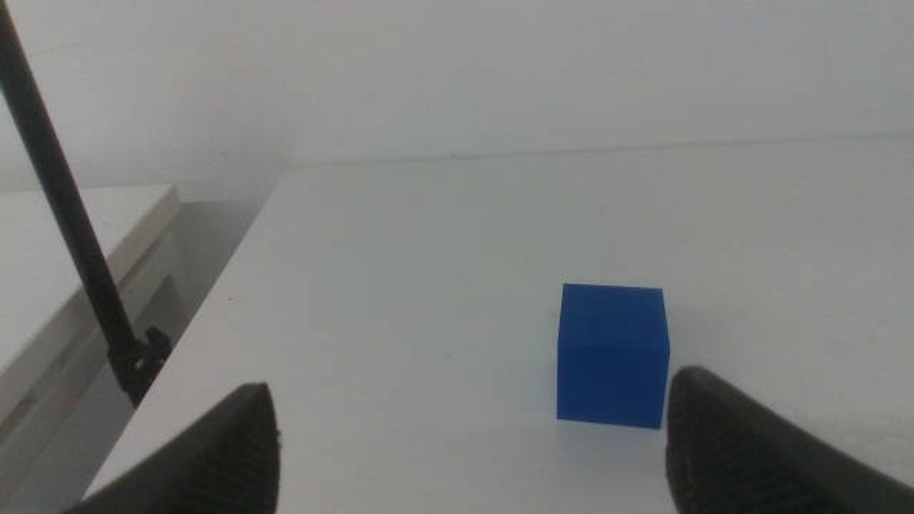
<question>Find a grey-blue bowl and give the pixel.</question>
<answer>grey-blue bowl not found</answer>
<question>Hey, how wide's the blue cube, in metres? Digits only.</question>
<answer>0.05</answer>
